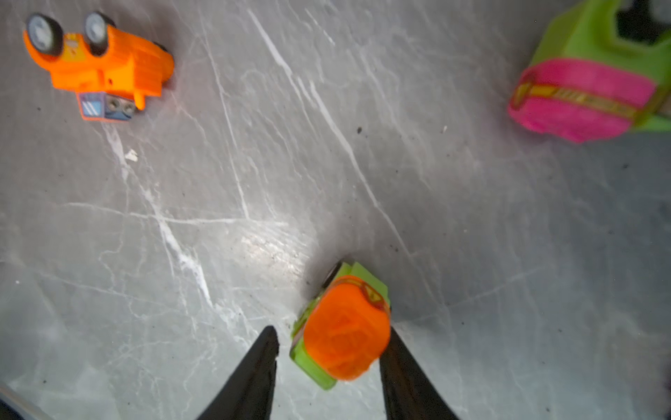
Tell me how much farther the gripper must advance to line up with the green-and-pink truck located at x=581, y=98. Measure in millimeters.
10 mm more.
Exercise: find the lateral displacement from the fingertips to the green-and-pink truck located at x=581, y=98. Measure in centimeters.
Something like 7.3 cm right.
